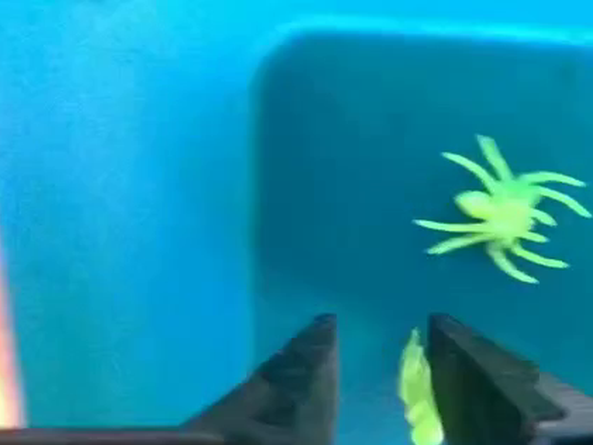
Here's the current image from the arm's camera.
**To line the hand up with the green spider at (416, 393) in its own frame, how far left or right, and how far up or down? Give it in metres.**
right: 0.008 m, down: 0.022 m

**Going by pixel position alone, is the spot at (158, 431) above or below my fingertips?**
below

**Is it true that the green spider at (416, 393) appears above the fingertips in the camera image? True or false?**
false

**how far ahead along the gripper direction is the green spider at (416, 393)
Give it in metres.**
0.005 m

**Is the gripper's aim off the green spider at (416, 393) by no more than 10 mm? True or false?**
false

